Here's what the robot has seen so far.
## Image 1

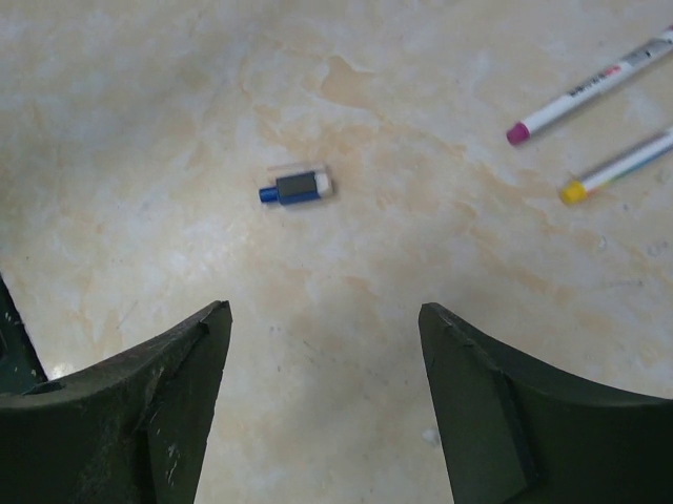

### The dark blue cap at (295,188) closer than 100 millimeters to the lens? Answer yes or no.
No.

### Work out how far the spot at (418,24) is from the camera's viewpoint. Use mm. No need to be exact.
247 millimeters.

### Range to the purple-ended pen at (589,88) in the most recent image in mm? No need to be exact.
214 millimeters.

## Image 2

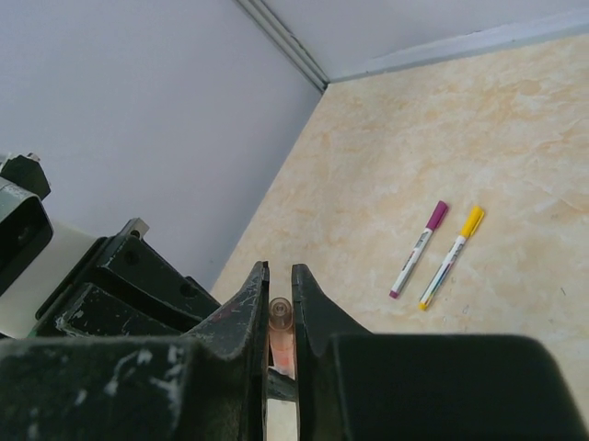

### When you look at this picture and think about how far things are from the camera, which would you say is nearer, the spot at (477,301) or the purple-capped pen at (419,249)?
The spot at (477,301).

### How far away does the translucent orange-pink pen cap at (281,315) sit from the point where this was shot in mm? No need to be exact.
133 millimeters.

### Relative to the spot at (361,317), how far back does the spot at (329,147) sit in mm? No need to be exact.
246 millimeters.

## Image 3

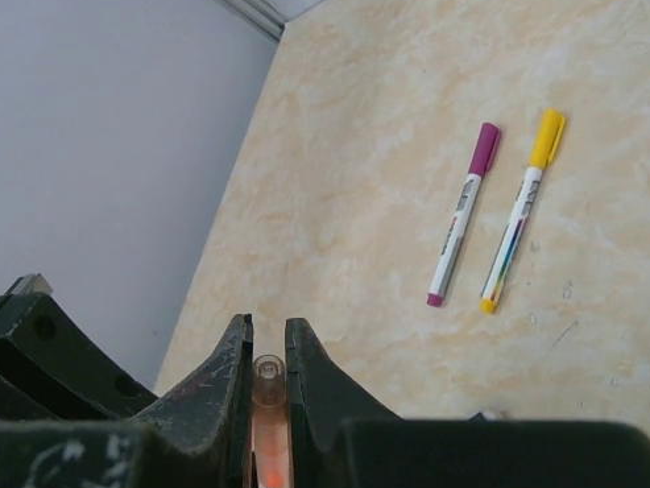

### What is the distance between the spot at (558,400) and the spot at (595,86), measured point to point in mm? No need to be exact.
202 millimeters.

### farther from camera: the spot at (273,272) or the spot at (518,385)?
The spot at (273,272).

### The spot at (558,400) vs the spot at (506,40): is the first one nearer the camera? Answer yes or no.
Yes.

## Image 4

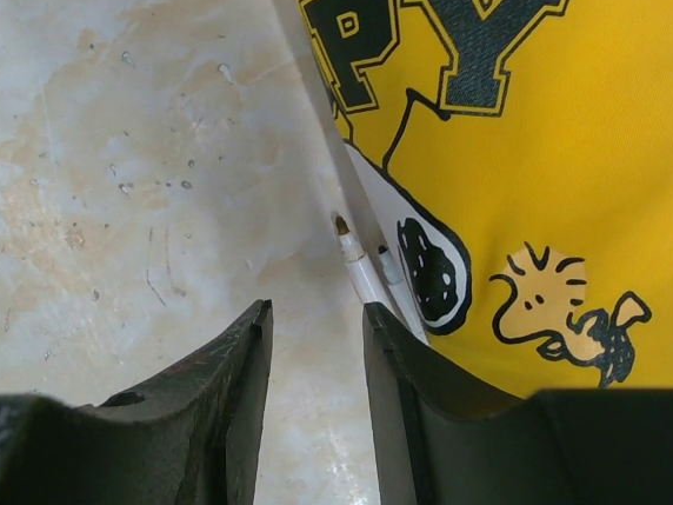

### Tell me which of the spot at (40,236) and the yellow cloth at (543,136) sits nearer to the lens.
The yellow cloth at (543,136).

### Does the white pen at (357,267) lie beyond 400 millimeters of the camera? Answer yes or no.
No.

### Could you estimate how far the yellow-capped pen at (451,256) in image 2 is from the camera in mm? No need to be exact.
423 millimeters.

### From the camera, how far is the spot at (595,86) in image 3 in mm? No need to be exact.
347 millimeters.

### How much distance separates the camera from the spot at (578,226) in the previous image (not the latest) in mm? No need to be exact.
317 millimeters.

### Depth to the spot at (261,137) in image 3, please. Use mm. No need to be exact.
711 millimeters.

